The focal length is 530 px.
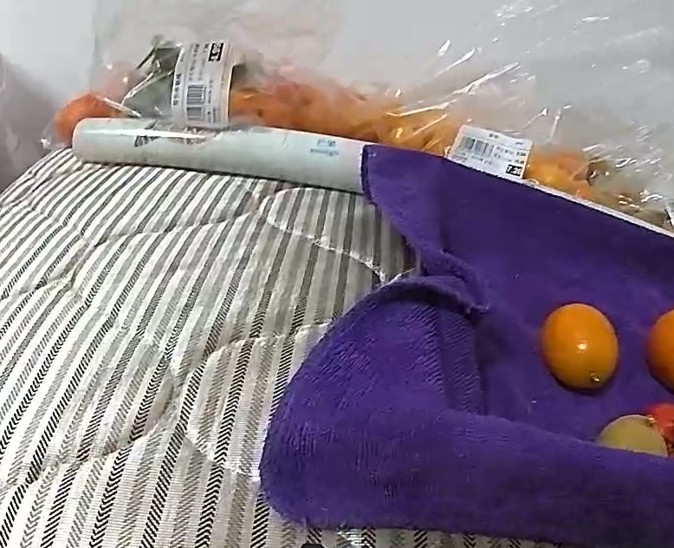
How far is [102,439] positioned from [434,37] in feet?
1.18

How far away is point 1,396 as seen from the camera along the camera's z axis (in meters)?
0.17

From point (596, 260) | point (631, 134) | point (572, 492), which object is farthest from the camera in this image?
point (631, 134)

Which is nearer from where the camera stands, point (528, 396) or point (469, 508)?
point (469, 508)

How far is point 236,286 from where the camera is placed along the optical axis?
9.27 inches

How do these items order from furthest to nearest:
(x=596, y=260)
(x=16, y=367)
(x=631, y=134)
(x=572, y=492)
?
1. (x=631, y=134)
2. (x=596, y=260)
3. (x=16, y=367)
4. (x=572, y=492)

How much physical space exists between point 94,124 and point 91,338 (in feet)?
0.63

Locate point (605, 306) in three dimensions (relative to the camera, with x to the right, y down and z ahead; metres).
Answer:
(0.143, 0.013, 0.262)

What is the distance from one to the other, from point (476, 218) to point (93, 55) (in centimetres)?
27.3

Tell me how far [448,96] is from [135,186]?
23.6 cm

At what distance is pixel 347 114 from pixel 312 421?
0.996 ft

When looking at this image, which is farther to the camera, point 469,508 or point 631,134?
point 631,134

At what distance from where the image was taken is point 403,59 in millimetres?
398

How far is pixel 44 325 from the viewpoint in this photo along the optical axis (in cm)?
20.1

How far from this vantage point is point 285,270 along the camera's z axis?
0.25 m

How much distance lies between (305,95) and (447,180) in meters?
0.16

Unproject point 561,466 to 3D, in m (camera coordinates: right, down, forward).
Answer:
(0.060, 0.051, 0.127)

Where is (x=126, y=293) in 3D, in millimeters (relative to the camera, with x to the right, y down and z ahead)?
(-94, 4, 224)

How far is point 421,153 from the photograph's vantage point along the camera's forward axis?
297 millimetres

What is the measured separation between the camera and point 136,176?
323mm

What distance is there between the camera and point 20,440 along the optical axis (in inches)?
5.96

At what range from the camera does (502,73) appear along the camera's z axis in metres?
0.38

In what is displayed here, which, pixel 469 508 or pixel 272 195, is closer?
pixel 469 508
